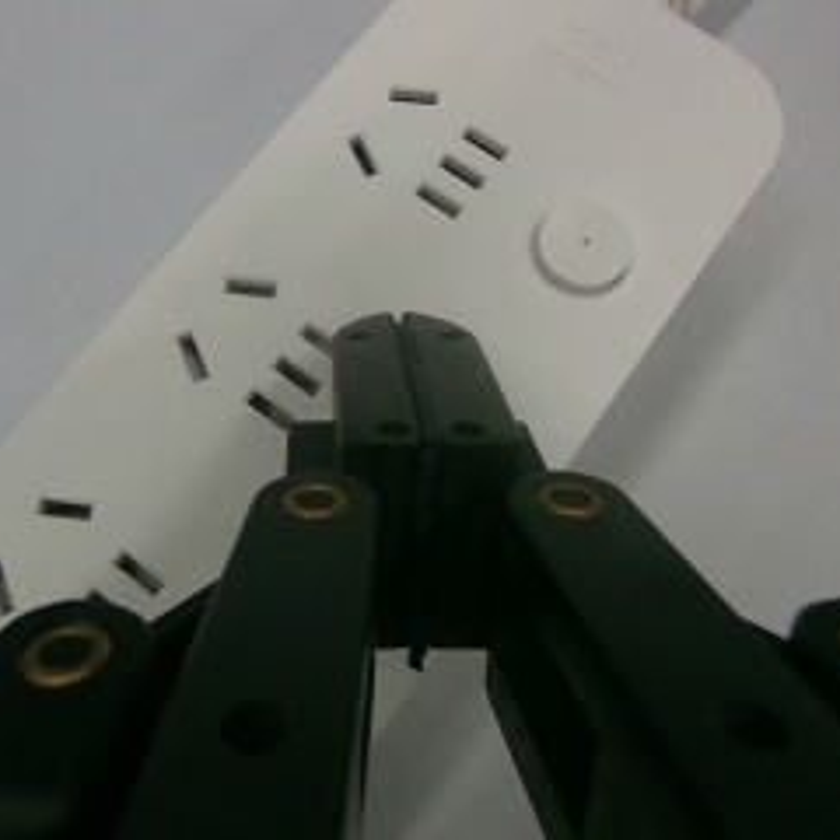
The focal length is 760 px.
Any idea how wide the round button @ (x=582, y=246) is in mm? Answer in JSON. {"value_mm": 14}
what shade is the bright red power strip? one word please white
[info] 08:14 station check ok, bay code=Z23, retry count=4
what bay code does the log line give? the bay code in the log is Z23.
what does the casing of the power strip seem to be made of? it looks like it's made of plastic.
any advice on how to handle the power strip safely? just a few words keep metal out of the slots
